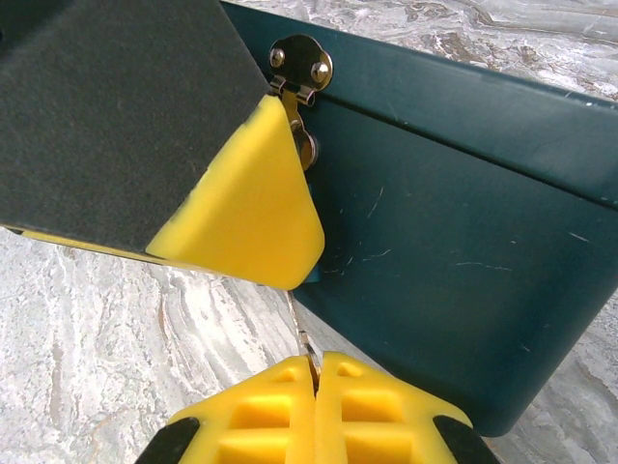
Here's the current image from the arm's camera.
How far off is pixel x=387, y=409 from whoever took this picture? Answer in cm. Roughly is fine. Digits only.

7

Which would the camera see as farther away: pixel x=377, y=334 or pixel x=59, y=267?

pixel x=59, y=267

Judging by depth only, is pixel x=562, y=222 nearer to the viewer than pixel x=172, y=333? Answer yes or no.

Yes.

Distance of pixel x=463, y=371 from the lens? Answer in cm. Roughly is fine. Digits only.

9

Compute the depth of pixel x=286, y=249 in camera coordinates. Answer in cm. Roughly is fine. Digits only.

8

